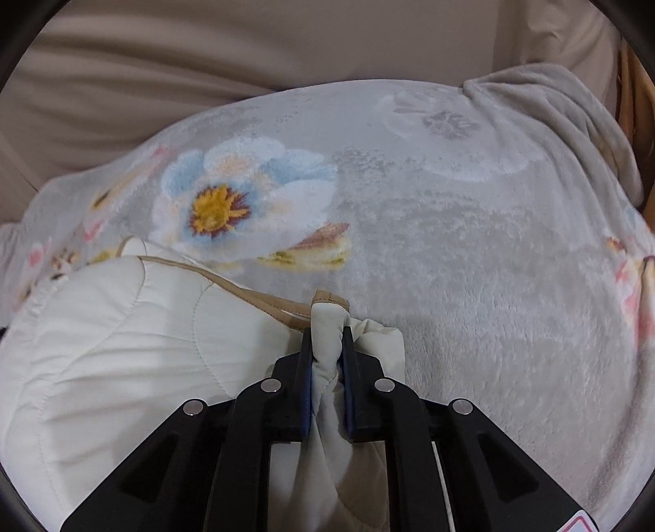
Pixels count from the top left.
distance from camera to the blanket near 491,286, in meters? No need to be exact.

About 0.13 meters

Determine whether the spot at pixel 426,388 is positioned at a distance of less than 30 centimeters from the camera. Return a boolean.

True

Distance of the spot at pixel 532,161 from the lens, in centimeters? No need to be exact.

About 18 centimeters

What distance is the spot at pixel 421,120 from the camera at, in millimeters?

About 227 millimeters

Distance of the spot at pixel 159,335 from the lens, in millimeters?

About 126 millimeters

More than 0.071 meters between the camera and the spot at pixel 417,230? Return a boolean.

True

